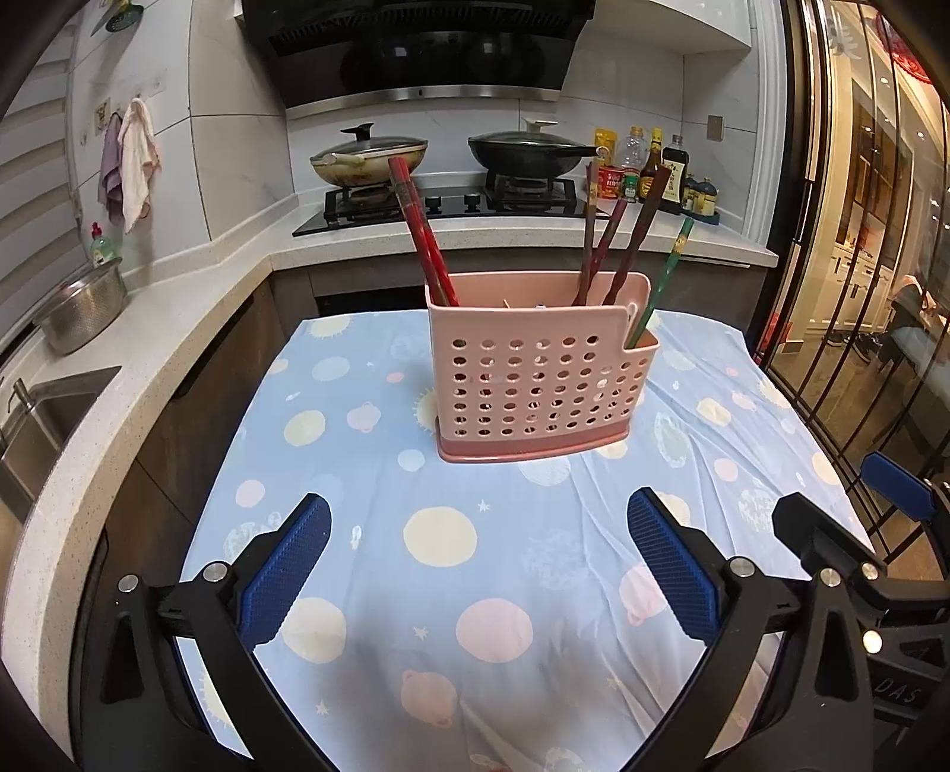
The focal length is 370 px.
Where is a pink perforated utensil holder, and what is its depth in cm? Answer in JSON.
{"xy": [529, 382], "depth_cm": 26.5}
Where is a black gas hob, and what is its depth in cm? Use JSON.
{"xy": [503, 196], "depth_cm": 86.8}
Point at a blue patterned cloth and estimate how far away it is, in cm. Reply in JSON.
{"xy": [480, 614], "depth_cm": 20.8}
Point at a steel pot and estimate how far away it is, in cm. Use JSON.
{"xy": [361, 162], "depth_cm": 71.2}
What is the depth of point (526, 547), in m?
0.249
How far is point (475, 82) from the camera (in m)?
0.845
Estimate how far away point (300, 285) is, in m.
0.699
